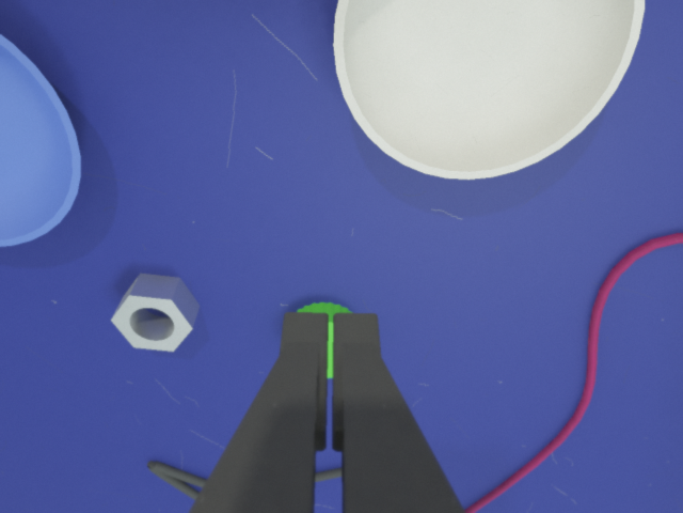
What's the depth to the nut at pixel column 151, row 324, in mm?
264 mm

which is deeper the bowl at pixel column 480, row 76 or the spot at column 455, row 275
The spot at column 455, row 275

Depth comparison between the spot at column 162, row 110 and the spot at column 549, row 315: which is farther?
The spot at column 549, row 315

